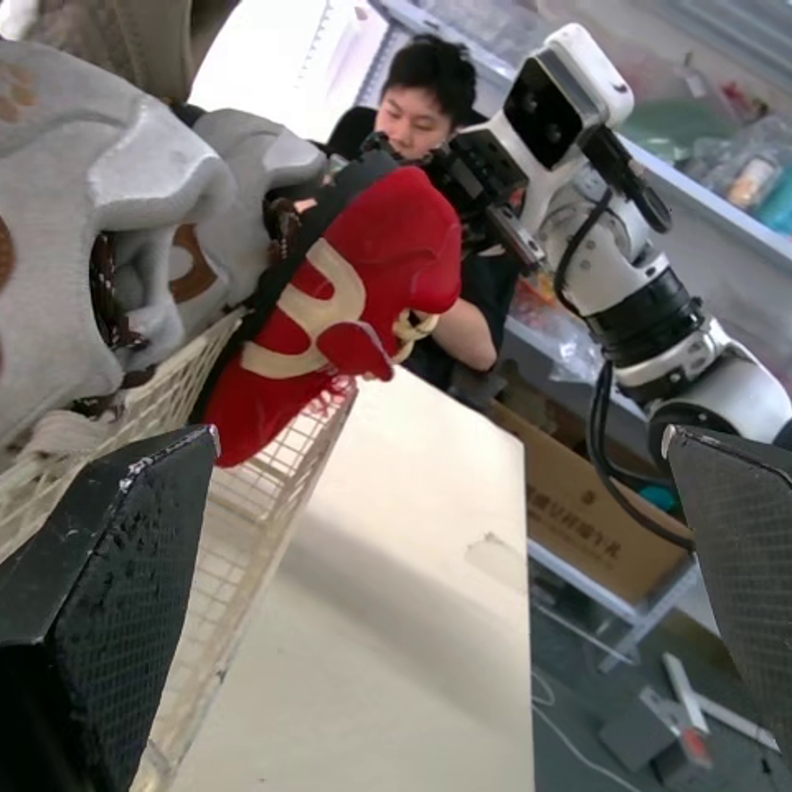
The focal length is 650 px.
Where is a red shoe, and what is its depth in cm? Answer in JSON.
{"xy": [385, 263], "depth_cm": 24.2}
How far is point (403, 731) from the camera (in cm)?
32.7
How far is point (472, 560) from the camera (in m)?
0.504
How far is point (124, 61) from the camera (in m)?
0.243
